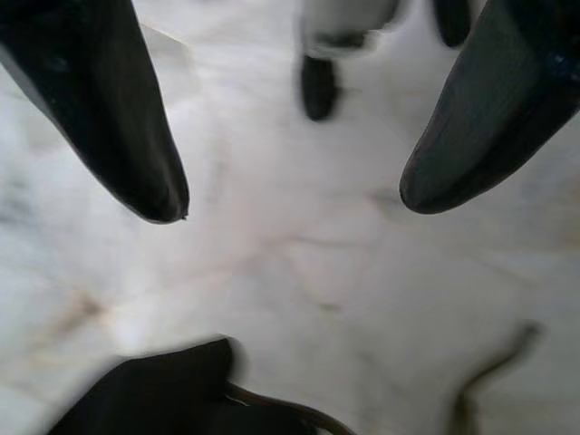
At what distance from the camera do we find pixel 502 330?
0.777m

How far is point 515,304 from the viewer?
772mm

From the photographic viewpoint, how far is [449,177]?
0.083 meters

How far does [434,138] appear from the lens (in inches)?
3.38

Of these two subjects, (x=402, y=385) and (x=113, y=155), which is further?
(x=402, y=385)

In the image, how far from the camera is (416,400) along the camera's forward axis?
0.784 meters

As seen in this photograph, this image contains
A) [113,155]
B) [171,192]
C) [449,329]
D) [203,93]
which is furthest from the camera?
[449,329]

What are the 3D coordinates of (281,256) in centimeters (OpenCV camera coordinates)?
(-1.6, 5.9, 65.9)

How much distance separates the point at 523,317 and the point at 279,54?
2.428ft

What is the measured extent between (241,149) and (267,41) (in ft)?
0.611

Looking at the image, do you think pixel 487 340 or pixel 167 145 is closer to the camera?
pixel 167 145

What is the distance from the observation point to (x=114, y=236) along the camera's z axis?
25.84 inches

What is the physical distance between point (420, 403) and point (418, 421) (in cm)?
4.3

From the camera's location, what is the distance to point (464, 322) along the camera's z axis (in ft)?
2.533

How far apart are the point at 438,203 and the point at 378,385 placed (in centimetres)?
77.9

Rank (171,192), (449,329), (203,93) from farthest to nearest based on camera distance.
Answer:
(449,329) → (203,93) → (171,192)

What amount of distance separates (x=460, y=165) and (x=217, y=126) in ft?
1.954

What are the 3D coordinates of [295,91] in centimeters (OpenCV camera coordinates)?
(1.0, -22.8, 61.7)

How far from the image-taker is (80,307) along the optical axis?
69.6 centimetres

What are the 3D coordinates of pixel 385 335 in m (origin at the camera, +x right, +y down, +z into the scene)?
(0.203, 0.238, 0.759)

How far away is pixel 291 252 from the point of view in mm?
660

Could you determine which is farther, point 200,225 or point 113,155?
point 200,225

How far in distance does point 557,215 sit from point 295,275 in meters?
0.577
